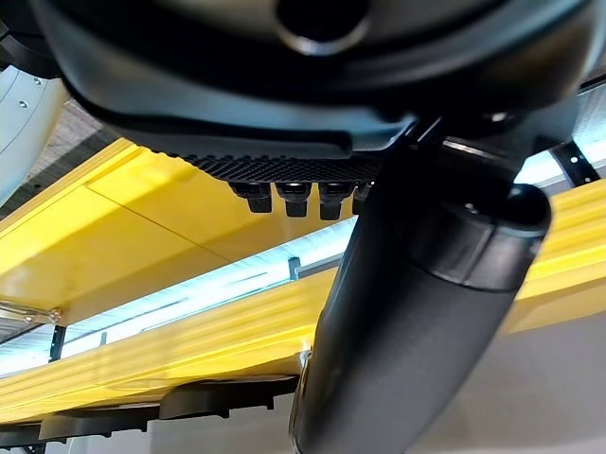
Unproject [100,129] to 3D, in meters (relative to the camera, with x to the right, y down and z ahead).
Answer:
(-0.478, -0.240, 0.634)

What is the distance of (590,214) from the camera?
18.3 centimetres

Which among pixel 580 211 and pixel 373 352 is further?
pixel 580 211

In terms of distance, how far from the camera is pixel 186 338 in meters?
0.293

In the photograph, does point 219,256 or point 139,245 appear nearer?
point 139,245

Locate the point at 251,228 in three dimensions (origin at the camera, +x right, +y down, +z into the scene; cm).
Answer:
(-16.6, -2.3, 72.9)

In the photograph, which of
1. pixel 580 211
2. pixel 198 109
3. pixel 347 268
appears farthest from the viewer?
pixel 580 211

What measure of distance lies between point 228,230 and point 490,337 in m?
0.706

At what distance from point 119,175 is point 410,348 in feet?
1.982

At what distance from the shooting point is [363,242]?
0.067m

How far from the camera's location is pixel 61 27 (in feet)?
0.140

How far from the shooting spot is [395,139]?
6.3 centimetres

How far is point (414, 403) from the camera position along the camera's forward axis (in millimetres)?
74

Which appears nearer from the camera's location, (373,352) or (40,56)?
(373,352)

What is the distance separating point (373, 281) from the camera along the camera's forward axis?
6.3cm

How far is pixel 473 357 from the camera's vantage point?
0.205ft

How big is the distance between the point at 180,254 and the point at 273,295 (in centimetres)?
60.4

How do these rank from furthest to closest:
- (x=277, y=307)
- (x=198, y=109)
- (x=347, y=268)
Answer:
(x=277, y=307), (x=347, y=268), (x=198, y=109)

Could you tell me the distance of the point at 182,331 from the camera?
11.74 inches

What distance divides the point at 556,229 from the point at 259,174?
20.5 cm

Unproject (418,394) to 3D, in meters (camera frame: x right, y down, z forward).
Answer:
(0.026, 0.040, 0.072)
